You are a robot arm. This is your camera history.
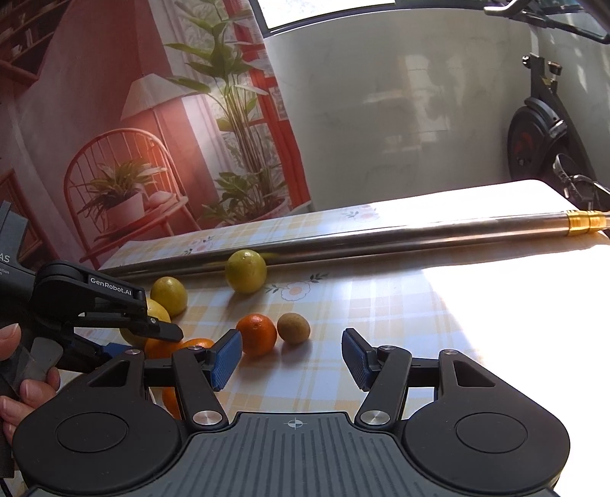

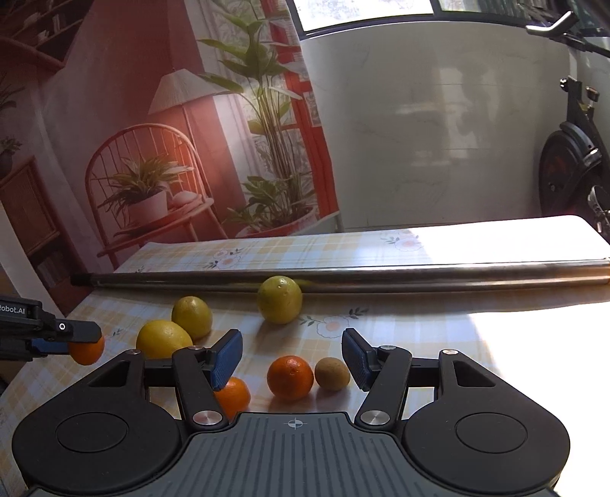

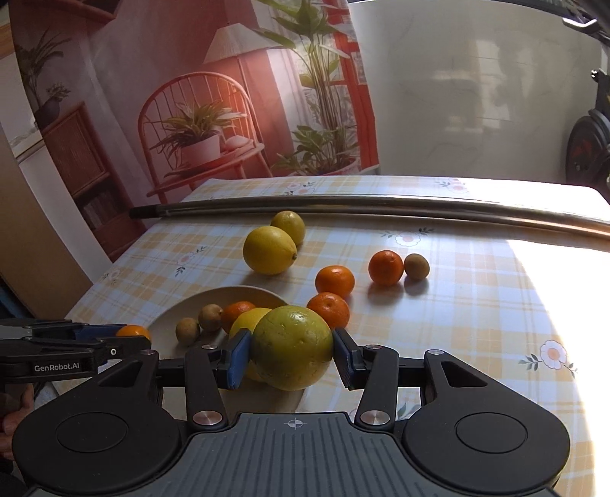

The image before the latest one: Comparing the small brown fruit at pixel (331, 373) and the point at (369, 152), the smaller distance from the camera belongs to the small brown fruit at pixel (331, 373).
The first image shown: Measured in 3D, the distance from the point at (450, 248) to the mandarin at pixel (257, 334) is 21.4 cm.
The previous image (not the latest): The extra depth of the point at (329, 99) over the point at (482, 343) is 91.1 cm.
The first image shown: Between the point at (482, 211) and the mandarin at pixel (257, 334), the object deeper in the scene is the point at (482, 211).
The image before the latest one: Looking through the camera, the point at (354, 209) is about 137.4 cm away.
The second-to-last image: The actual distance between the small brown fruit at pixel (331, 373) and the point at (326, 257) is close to 19.8 cm.
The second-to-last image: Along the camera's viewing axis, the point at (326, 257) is 37.3 cm out.
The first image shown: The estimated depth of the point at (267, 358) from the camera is 23.2 cm.
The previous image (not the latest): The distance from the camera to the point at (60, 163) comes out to 65.6 cm.
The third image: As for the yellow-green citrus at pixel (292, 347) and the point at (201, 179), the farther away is the point at (201, 179).
